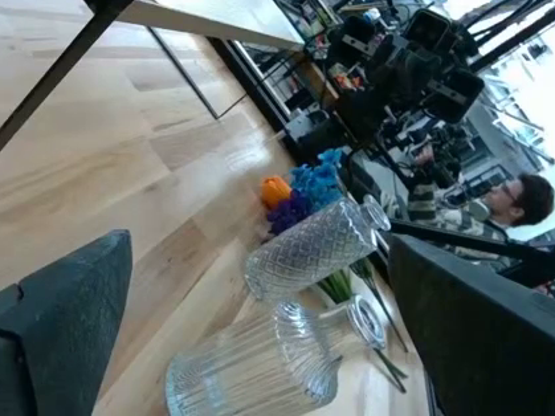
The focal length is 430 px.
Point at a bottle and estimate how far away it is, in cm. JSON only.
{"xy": [329, 241], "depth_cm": 39.0}
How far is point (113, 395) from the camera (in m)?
0.229
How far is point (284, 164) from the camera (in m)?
0.658
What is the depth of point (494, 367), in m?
0.070
